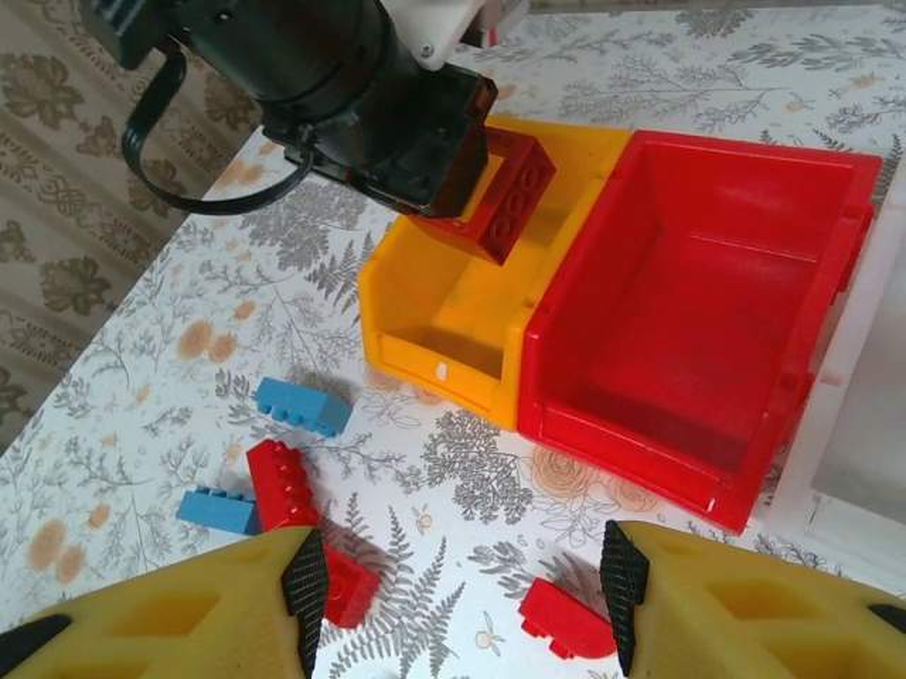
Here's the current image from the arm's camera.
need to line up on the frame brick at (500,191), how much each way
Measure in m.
right by 0.022 meters; up by 0.022 meters
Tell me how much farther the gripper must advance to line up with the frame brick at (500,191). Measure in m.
approx. 0.210 meters
